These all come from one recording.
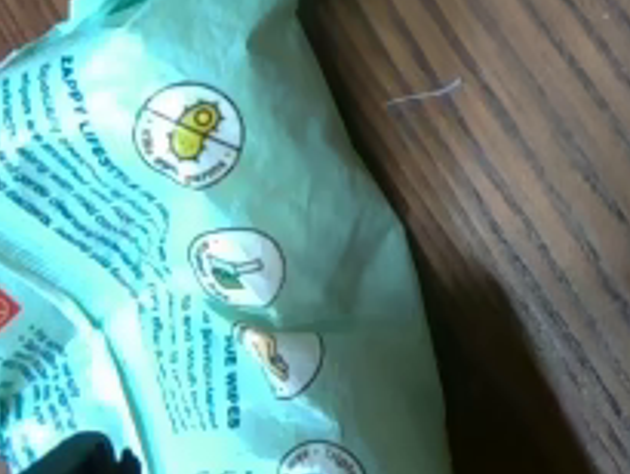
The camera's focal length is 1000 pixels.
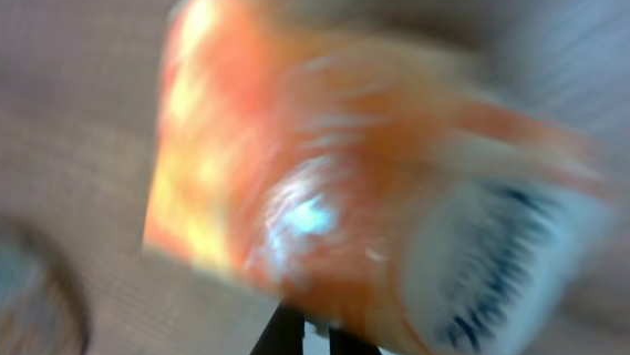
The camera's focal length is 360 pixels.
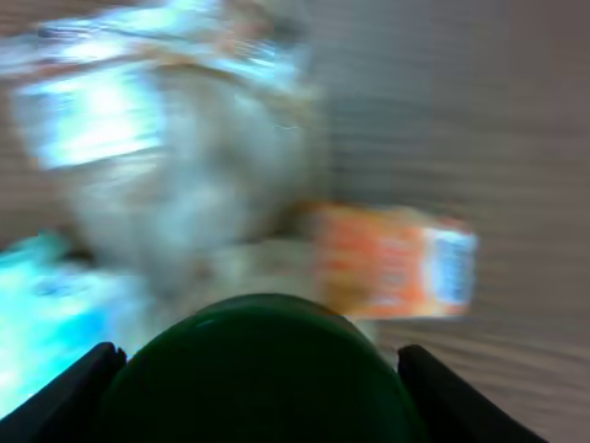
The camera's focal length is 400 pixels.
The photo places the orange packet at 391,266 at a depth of 18.8 centimetres.
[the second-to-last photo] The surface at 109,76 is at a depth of 10.5 centimetres.
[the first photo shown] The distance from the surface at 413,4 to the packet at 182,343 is 5.6 centimetres.
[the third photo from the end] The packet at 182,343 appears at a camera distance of 14.3 centimetres.
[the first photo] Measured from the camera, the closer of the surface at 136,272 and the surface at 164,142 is the surface at 164,142.
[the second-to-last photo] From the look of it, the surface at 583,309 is 7.6 centimetres from the camera.
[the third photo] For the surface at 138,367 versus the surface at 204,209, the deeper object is the surface at 204,209.
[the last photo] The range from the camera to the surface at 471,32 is 19.6 centimetres.
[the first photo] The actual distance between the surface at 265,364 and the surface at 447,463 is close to 2.9 centimetres.
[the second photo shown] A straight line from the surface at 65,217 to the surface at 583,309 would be 15.3 centimetres long.
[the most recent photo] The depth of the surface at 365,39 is 19.7 centimetres.
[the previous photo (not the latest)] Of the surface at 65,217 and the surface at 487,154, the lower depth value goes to the surface at 487,154.
